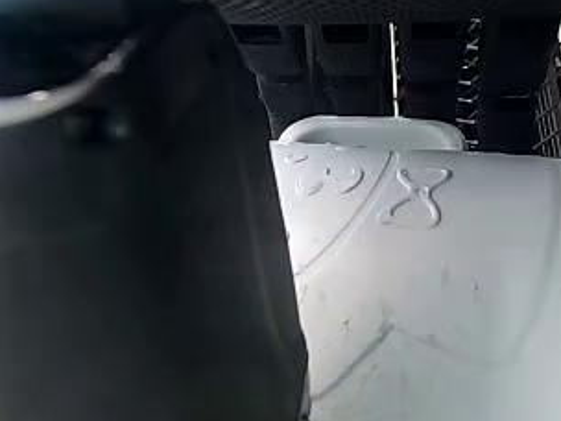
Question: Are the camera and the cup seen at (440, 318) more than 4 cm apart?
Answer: yes

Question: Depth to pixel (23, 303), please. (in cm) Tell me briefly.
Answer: Approximately 5 cm.

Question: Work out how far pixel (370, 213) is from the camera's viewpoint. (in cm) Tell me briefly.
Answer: Approximately 10 cm.

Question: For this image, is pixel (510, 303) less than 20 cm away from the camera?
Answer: yes

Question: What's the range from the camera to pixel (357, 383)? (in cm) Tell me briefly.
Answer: About 9 cm from the camera.

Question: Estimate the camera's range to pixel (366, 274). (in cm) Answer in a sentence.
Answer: The depth is 10 cm.

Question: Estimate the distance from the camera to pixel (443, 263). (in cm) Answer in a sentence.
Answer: The camera is 9 cm from pixel (443, 263).

